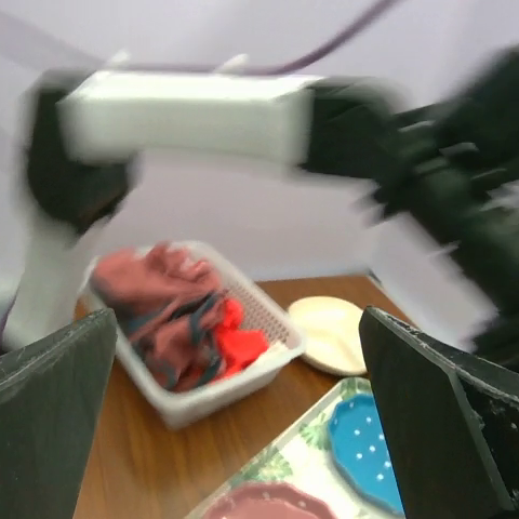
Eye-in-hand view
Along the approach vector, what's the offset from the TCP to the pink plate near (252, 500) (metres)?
Roughly 0.027 m.
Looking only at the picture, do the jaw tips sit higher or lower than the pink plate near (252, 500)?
Higher.
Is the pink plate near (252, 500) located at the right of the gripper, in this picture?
Yes
